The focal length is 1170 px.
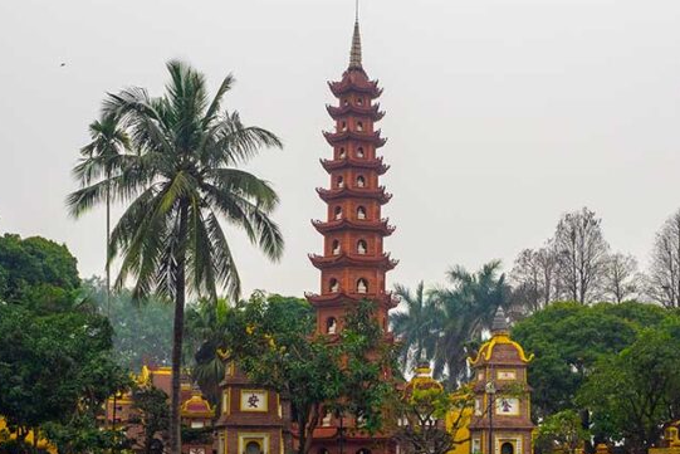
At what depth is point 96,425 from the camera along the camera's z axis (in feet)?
144

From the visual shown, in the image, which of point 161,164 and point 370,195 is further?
point 370,195

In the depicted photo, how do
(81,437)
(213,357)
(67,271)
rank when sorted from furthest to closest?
1. (67,271)
2. (213,357)
3. (81,437)

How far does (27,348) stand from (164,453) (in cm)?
1816

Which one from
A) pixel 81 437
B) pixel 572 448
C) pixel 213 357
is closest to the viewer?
pixel 81 437

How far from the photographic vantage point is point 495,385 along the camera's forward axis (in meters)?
47.7

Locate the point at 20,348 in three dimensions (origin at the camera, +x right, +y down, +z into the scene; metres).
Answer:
(-10.35, 3.99, 39.10)

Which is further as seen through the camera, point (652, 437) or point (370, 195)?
point (370, 195)

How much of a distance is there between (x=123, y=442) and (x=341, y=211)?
15.1 metres

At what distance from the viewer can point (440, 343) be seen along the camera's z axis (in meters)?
66.1

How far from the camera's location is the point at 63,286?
207 feet

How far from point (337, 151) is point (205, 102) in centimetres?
1527

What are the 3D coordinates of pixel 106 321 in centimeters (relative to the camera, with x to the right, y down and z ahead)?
(-853, 348, 4382)

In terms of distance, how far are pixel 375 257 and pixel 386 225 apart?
163 cm

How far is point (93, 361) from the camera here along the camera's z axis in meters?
40.6

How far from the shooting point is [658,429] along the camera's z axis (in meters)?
44.8

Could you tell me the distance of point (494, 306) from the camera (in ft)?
213

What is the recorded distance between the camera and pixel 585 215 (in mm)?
66281

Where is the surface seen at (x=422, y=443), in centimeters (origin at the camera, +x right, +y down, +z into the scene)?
(300, 786, 4229)

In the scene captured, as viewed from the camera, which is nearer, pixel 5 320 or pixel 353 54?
pixel 5 320

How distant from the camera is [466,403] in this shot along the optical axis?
4310 centimetres

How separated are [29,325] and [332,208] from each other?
1882 cm

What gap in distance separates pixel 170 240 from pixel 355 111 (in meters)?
17.7
